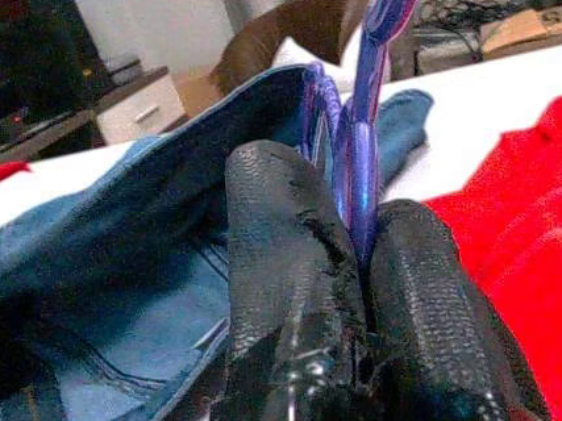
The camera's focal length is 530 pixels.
* **the spot at pixel (546,244) depth value:** 8.1 inches.
* **the spot at pixel (432,180)/the spot at pixel (23,340) farther from lens:** The spot at pixel (432,180).
* **excess range of the spot at pixel (127,278) relative to the spot at pixel (356,200):** 10.0 inches.
* **closer one (the spot at pixel (349,244), the spot at pixel (182,275)):** The spot at pixel (349,244).
* **the spot at pixel (432,180) to the spot at pixel (356,200) dist:** 14.1 inches.
